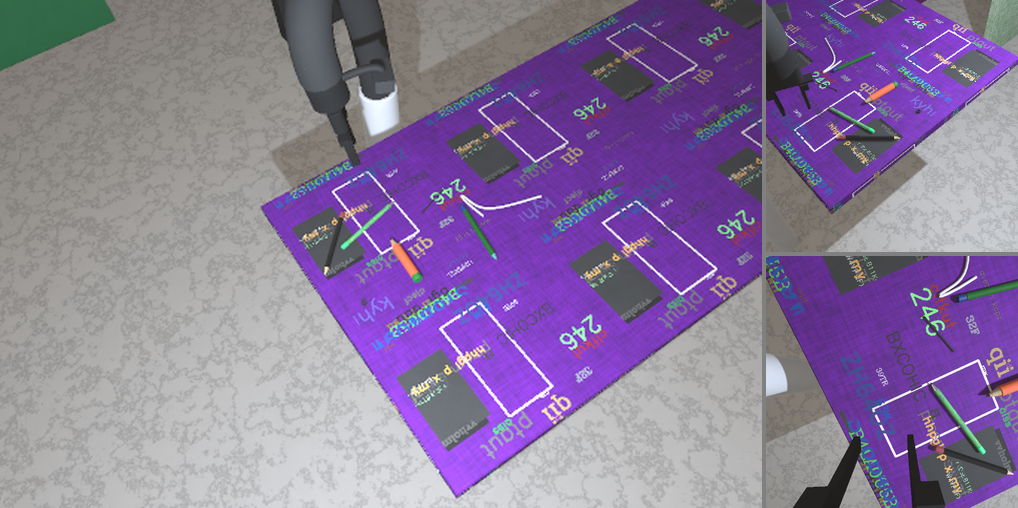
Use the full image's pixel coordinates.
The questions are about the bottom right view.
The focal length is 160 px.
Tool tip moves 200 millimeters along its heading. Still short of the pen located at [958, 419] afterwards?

No

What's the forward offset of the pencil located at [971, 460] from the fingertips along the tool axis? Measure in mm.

68

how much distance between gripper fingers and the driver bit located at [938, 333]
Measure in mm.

181

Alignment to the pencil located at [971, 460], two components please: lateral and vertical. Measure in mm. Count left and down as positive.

[-133, +77]

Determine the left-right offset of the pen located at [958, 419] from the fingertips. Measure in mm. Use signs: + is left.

-111

